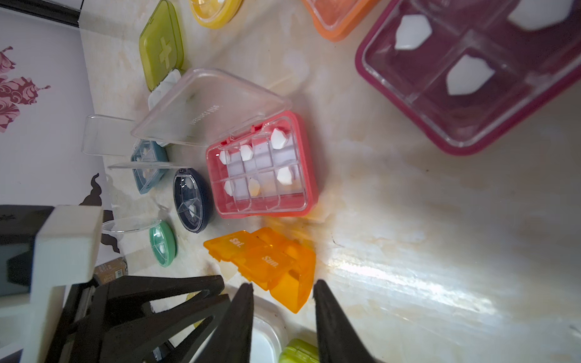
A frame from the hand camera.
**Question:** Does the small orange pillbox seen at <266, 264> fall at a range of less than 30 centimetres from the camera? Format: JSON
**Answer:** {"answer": true}

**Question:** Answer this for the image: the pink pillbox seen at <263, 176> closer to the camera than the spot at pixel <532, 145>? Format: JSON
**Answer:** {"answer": false}

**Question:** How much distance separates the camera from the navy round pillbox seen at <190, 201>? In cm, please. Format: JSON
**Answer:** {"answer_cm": 26.1}

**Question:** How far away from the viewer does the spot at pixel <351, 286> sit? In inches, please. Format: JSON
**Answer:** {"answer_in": 5.9}

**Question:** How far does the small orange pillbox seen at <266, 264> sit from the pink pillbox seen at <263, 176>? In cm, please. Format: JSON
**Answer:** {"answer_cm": 6.9}

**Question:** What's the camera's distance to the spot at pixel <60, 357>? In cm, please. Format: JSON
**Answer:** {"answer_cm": 12.1}

